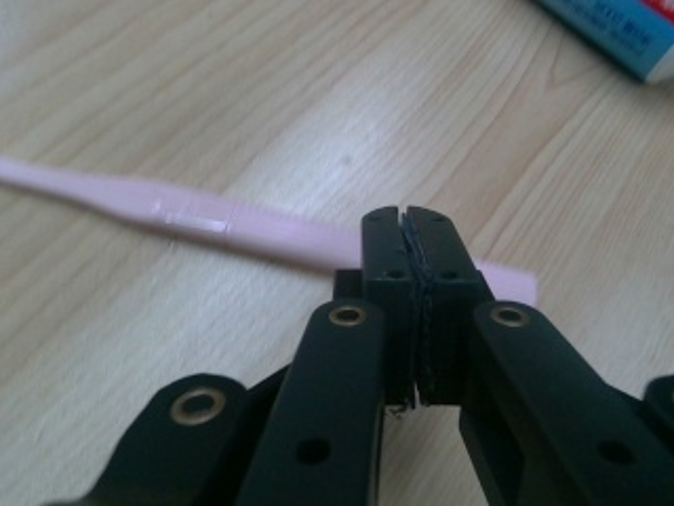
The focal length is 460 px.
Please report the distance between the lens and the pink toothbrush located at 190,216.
5.2 inches
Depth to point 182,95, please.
5.7 inches
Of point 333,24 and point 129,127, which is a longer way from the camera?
point 333,24
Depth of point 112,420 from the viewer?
4.4 inches
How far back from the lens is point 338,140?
5.7 inches
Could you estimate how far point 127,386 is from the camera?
4.5 inches
